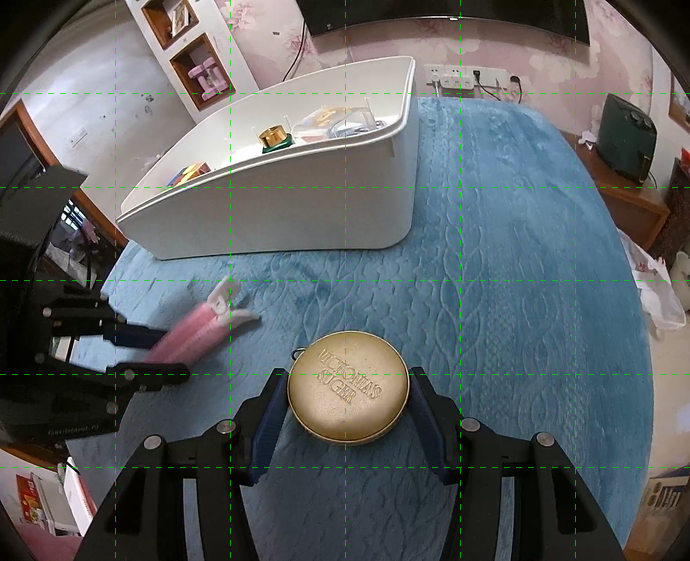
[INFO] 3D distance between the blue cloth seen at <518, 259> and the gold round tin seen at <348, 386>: 12.7 cm
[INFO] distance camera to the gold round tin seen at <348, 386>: 9.6 cm
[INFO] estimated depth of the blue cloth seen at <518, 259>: 13.9 cm
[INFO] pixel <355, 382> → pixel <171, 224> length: 20.1 cm
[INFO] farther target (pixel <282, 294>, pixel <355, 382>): Pixel <282, 294>
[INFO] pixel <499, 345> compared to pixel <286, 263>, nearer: Pixel <499, 345>
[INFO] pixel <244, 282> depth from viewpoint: 18.9 cm
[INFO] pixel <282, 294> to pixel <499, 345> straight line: 13.4 cm
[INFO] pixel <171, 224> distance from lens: 18.3 cm
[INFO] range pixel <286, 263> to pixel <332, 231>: 4.5 cm
